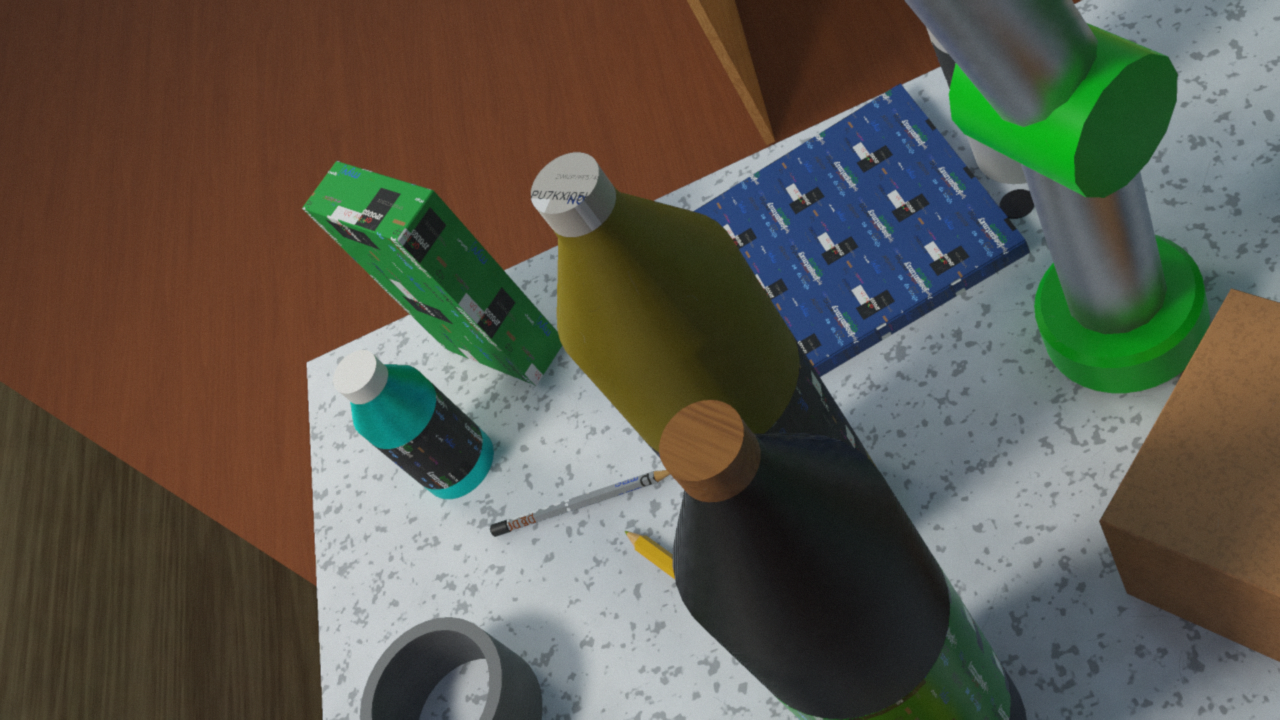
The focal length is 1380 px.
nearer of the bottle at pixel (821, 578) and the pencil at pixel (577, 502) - the bottle
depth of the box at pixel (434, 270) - 818 millimetres
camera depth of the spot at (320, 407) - 996 millimetres
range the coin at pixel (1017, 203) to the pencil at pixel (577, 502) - 321 millimetres
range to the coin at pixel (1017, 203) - 830 millimetres
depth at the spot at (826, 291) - 842 millimetres
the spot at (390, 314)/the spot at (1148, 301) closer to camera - the spot at (1148, 301)
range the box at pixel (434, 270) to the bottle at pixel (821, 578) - 409 millimetres
